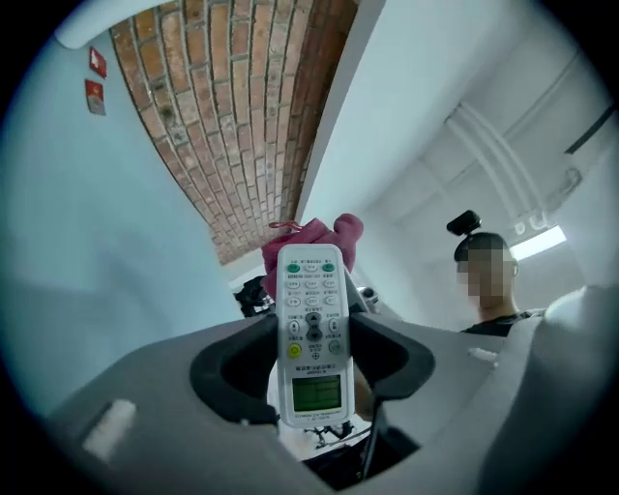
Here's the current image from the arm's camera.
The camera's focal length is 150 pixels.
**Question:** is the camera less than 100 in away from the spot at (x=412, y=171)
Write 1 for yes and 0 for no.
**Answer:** 1

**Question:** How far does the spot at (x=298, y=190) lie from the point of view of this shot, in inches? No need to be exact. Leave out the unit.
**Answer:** 42

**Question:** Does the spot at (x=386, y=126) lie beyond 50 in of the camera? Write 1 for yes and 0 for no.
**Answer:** 0

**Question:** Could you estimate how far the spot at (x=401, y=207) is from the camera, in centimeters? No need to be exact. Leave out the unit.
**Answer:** 215

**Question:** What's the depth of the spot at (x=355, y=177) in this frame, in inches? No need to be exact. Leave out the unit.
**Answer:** 43

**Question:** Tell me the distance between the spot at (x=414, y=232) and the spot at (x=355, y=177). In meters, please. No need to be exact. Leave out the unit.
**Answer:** 1.77

